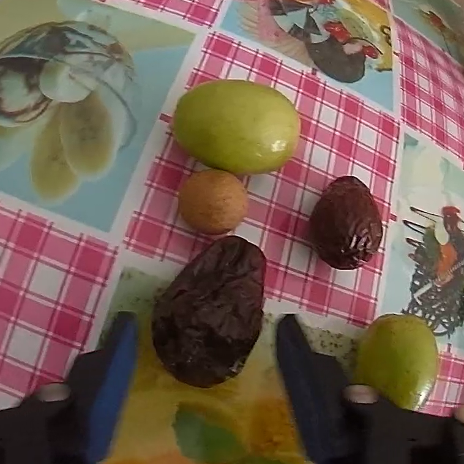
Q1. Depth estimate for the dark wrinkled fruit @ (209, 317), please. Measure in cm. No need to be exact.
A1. ~12 centimeters

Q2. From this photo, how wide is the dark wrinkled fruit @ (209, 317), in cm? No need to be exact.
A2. ~3 centimeters

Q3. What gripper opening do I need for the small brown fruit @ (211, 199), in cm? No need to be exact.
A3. ~3 centimeters

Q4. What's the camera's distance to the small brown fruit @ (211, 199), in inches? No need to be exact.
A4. ~5 inches

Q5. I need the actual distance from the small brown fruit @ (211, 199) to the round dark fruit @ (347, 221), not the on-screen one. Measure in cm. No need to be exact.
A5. ~5 centimeters

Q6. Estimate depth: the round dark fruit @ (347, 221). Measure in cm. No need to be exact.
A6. ~14 centimeters

